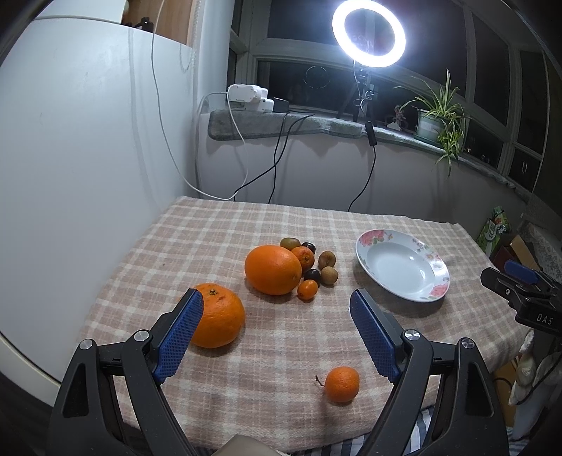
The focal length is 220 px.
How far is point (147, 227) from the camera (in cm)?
37.3
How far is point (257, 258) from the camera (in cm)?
26.4
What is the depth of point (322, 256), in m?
0.318
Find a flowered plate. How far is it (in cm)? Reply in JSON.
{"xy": [397, 260], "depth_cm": 33.8}
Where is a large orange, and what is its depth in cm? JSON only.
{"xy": [274, 271], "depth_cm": 24.9}
